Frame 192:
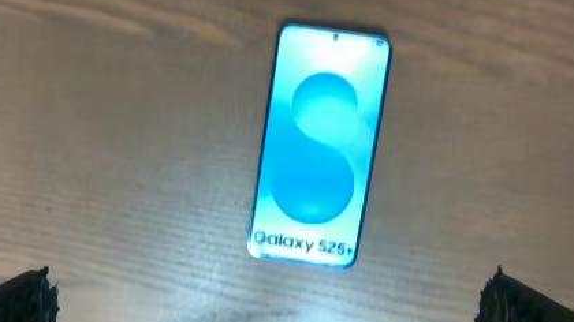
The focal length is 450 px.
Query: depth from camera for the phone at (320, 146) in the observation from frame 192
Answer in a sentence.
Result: The scene depth at the phone at (320, 146) in the observation from frame 192 is 11.6 in.
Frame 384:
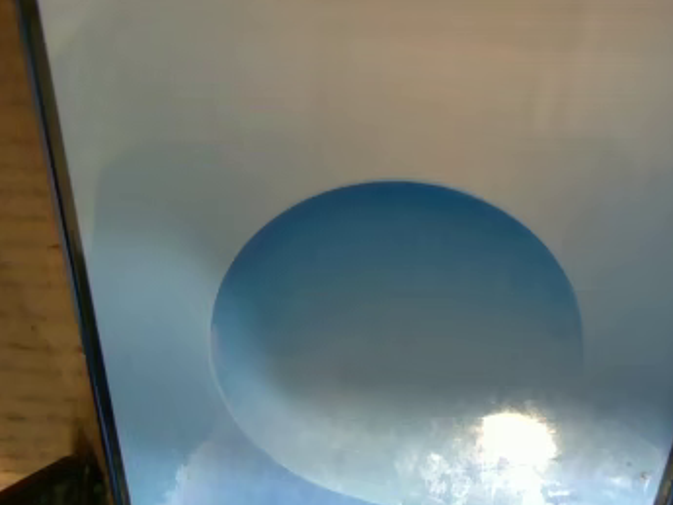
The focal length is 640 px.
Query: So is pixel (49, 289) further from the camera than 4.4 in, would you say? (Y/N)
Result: N
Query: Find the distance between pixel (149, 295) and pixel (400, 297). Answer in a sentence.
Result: The real-world distance between pixel (149, 295) and pixel (400, 297) is approximately 1.1 in.
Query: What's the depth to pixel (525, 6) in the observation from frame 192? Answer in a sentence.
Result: Pixel (525, 6) in the observation from frame 192 is at a depth of 11.5 in.
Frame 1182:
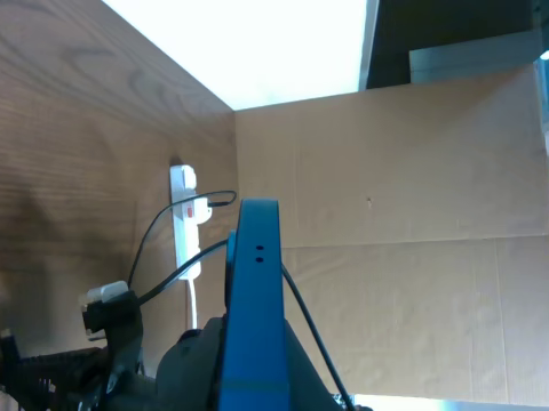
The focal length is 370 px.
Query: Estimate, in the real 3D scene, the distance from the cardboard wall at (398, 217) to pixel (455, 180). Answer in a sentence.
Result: As the crow flies, the cardboard wall at (398, 217) to pixel (455, 180) is 6.4 in.
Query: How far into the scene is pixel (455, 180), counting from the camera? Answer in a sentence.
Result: Pixel (455, 180) appears at a camera distance of 37.3 in.
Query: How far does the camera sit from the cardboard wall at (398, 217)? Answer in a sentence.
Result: From the lens, the cardboard wall at (398, 217) is about 38.4 in away.
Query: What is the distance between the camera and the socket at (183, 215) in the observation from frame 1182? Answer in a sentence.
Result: The image puts the socket at (183, 215) in the observation from frame 1182 at a depth of 25.2 in.
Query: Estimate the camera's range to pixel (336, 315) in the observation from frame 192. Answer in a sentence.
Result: The image puts pixel (336, 315) in the observation from frame 192 at a depth of 12.8 in.
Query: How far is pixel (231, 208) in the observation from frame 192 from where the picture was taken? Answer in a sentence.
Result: The camera's distance to pixel (231, 208) in the observation from frame 192 comes out to 12.2 in.
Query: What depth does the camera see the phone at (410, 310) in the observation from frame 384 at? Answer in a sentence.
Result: Along the camera's viewing axis, the phone at (410, 310) in the observation from frame 384 is 2.8 in out.
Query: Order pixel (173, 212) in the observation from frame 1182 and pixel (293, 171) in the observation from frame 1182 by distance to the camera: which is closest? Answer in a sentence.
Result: Of pixel (293, 171) in the observation from frame 1182 and pixel (173, 212) in the observation from frame 1182, the one nearer the lens is pixel (173, 212) in the observation from frame 1182.
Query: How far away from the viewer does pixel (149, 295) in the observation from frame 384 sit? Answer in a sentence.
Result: The image puts pixel (149, 295) in the observation from frame 384 at a depth of 3.0 in.
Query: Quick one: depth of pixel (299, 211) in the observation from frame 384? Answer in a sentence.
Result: The camera sees pixel (299, 211) in the observation from frame 384 at a depth of 2.7 in.
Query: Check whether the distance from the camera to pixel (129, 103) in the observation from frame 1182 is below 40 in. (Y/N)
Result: Y
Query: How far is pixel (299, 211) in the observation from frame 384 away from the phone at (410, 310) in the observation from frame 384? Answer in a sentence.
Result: In the real scene, pixel (299, 211) in the observation from frame 384 and the phone at (410, 310) in the observation from frame 384 are separated by 0.7 in, point to point.
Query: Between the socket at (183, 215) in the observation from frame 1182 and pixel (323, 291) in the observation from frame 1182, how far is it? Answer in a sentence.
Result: Pixel (323, 291) in the observation from frame 1182 and the socket at (183, 215) in the observation from frame 1182 sit about 20.3 in from each other.
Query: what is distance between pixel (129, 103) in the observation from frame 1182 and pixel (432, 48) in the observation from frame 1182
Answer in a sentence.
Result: Going straight from pixel (129, 103) in the observation from frame 1182 to pixel (432, 48) in the observation from frame 1182 covers 106.5 in.
